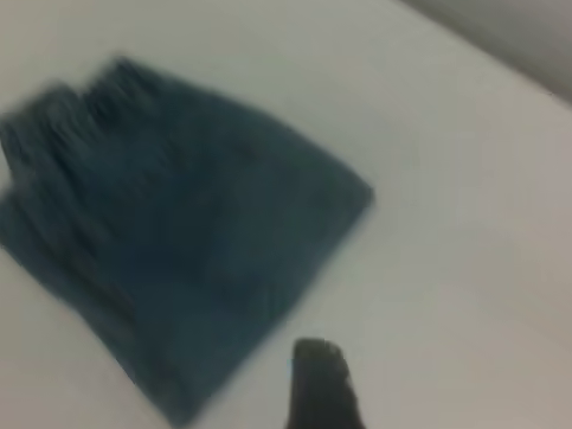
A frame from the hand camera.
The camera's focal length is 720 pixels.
(1) How wide is the pants at (177, 224) from the gripper's point of view?
1. 518 mm
2. 293 mm
3. 166 mm
4. 94 mm
Solution: 2
(2) How far away from the viewer does the pants at (177, 224) sit?
1. 303 mm
2. 148 mm
3. 619 mm
Solution: 3
